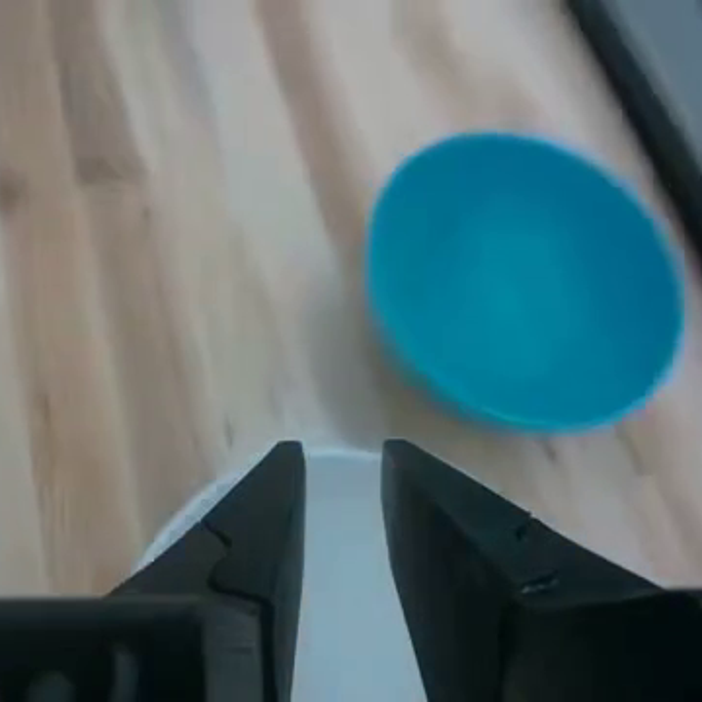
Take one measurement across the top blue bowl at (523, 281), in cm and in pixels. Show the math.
True size ~ 14.4 cm
Edges: (367, 281), (679, 281)
Size in pixels = 679 - 367 = 312 px
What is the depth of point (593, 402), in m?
0.277
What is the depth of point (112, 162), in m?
0.363
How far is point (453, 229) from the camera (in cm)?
33.3
